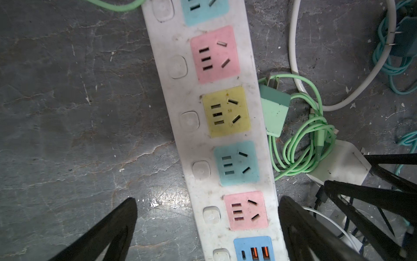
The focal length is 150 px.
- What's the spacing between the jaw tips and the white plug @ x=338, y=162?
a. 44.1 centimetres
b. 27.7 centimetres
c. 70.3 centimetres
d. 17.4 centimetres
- d. 17.4 centimetres
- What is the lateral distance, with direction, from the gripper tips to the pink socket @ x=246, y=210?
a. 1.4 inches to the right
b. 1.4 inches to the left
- a. 1.4 inches to the right
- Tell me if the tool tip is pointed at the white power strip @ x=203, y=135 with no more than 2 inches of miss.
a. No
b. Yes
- b. Yes
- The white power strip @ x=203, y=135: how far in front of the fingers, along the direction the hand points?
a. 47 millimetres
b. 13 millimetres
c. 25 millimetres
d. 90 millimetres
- a. 47 millimetres
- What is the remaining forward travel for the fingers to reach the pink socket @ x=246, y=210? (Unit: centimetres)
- 2.3 centimetres
